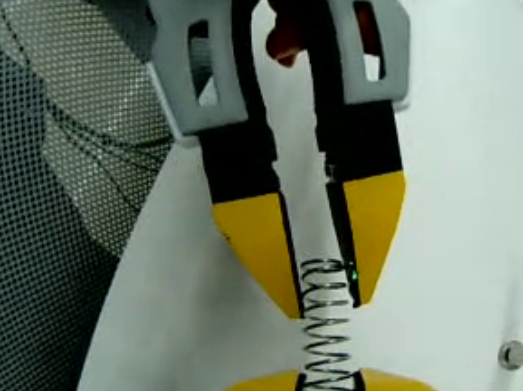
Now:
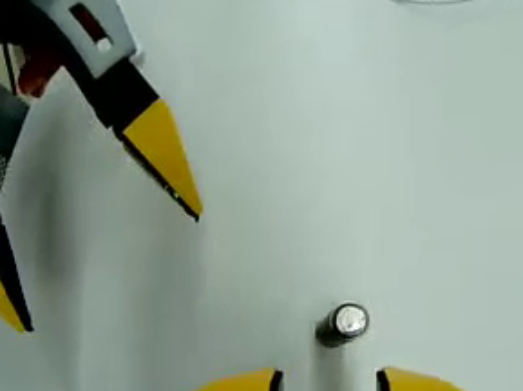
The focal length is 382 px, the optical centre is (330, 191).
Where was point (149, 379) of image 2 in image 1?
[334, 376]
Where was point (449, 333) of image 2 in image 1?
out of view
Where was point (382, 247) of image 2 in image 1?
out of view
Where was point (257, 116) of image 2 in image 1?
[473, 140]
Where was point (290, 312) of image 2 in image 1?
[483, 331]
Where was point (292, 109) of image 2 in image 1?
[502, 141]
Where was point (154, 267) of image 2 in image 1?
hidden
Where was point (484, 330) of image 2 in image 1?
out of view
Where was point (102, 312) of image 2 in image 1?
hidden
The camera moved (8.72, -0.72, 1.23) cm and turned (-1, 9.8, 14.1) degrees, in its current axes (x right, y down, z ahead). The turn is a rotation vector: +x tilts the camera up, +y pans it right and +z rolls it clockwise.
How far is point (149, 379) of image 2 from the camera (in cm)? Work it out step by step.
In image 1: (334, 376)
Lens distortion: too large to triangulate
Depth by eye ≈ 16.4 cm
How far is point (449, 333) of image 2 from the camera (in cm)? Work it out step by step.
In image 1: out of view, so can't triangulate
Depth by eye ≈ 19.4 cm
